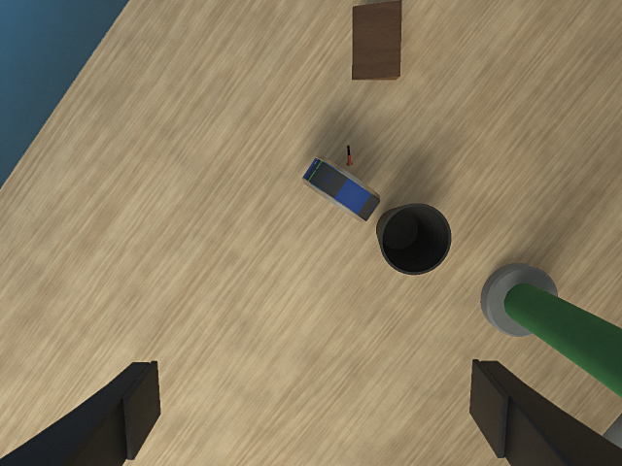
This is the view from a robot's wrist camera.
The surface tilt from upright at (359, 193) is 73°.
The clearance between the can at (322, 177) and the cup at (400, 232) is 1.4 cm.
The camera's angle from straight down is 9°.
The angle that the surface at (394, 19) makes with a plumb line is 67°.
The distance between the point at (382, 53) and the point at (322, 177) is 16.5 cm.
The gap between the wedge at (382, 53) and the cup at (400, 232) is 14.3 cm.
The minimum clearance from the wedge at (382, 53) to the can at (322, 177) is 9.9 cm.
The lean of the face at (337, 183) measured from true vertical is 74°.
